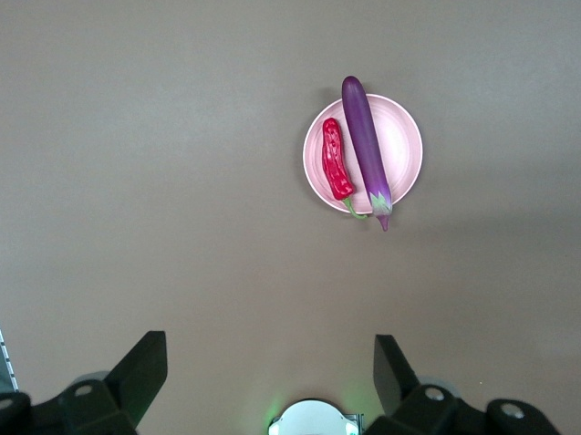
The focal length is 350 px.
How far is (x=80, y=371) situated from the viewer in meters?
0.76

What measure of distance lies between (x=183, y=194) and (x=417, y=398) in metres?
0.61

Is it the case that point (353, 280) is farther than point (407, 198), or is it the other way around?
point (353, 280)

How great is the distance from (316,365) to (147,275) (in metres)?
0.38

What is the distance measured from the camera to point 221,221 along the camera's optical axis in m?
0.66

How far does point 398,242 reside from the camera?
64.5 cm

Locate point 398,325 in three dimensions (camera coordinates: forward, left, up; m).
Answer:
(0.679, -0.209, -0.209)

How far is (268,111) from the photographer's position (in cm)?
61.2

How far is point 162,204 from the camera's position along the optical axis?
662 millimetres

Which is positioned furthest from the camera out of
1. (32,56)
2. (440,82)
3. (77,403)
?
(32,56)

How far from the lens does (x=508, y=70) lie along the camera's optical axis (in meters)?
0.57

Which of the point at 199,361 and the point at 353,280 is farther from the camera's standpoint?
the point at 199,361

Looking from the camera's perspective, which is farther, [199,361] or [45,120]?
[199,361]

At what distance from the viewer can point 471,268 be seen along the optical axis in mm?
645

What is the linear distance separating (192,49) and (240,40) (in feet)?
0.27

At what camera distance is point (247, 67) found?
599mm

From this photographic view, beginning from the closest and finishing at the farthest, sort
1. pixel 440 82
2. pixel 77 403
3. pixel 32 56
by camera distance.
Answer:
pixel 77 403 → pixel 440 82 → pixel 32 56

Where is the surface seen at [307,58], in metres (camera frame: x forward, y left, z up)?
(0.589, -0.029, 0.264)

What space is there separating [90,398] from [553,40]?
737 mm

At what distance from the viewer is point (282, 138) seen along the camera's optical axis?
2.037ft

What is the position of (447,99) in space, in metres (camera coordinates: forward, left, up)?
(0.587, -0.262, 0.196)

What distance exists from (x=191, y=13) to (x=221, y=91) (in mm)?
132

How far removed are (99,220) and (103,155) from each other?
12.5cm
